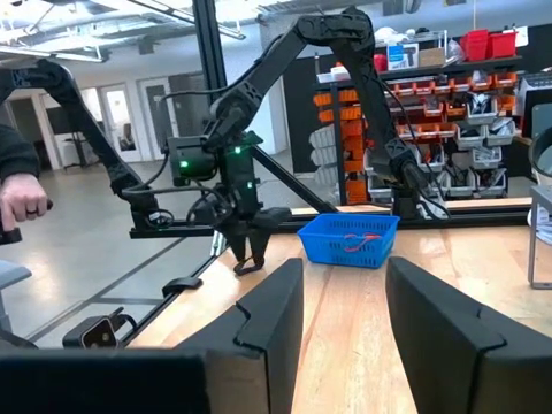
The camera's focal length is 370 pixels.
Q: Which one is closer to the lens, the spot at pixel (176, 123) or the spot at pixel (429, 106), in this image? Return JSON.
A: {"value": "spot at pixel (429, 106)"}
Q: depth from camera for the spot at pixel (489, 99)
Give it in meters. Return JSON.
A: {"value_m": 2.02}
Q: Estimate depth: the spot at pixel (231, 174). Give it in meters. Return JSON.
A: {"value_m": 0.60}
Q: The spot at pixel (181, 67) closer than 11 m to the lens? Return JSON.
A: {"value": true}
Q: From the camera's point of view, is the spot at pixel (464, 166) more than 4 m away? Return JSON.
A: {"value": false}
